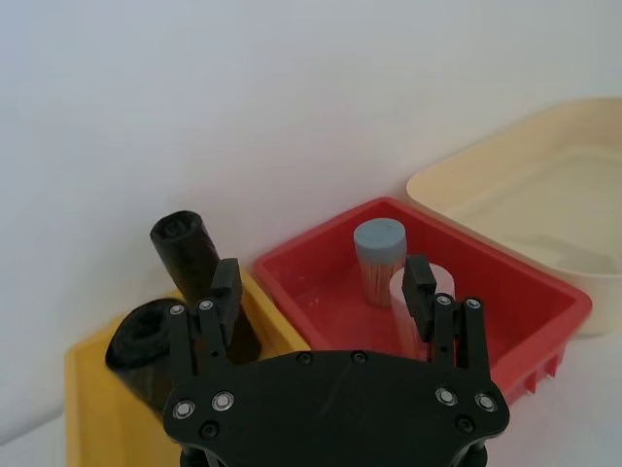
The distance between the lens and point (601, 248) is 43.1 cm.
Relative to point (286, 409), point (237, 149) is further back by 27.1 cm.
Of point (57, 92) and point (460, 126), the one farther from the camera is point (460, 126).
